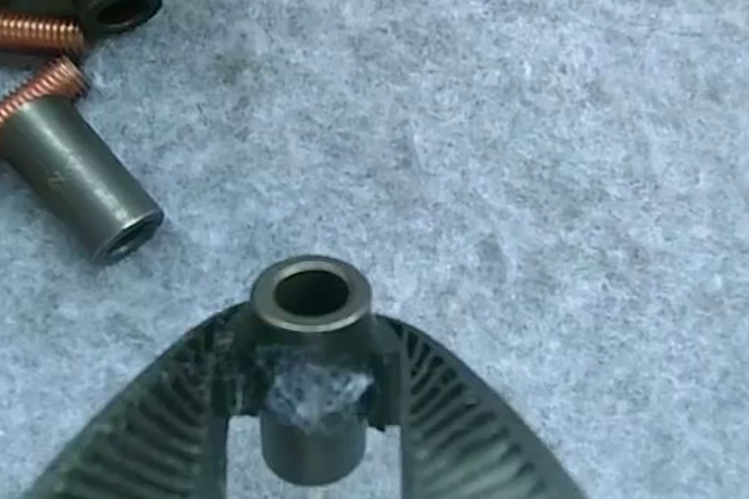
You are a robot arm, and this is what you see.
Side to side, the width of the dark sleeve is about 2.4 cm.
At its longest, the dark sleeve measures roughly 3.7 cm.
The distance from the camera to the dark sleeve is 11.4 cm.
